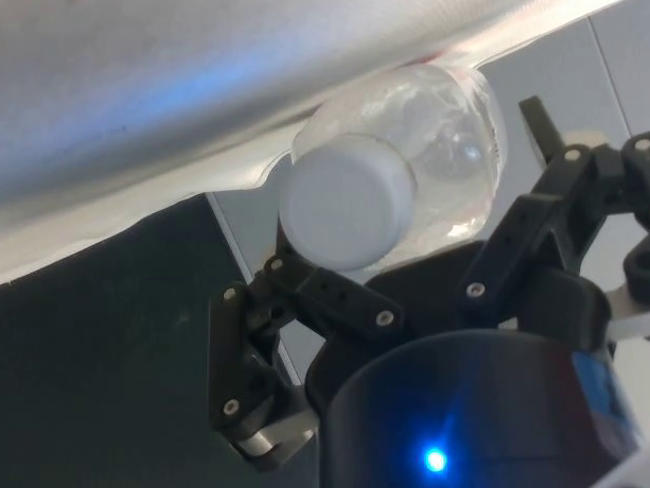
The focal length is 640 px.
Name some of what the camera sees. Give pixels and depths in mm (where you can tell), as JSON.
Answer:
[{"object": "cap", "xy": [345, 206], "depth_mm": 151}, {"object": "bottle", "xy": [450, 159]}]

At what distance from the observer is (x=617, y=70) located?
1.052 meters

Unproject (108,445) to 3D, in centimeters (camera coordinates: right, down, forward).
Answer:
(-31.9, 29.7, 95.7)

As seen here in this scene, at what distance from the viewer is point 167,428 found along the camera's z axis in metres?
1.059

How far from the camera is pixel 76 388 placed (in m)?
0.936

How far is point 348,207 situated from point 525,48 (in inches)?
40.68

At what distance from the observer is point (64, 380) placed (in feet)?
3.028

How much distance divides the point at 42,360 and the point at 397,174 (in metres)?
0.872

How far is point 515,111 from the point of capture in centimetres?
111.8

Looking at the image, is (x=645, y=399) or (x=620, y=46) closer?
(x=620, y=46)

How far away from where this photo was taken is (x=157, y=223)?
1.183m

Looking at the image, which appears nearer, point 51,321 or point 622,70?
point 51,321

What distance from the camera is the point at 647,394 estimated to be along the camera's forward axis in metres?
1.219

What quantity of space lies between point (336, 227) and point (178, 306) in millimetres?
1059

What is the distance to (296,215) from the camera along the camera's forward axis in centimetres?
15.5

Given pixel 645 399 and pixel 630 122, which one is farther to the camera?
pixel 645 399

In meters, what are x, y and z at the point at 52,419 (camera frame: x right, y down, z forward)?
(-0.374, 0.241, 0.893)

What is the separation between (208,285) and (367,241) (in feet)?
3.723
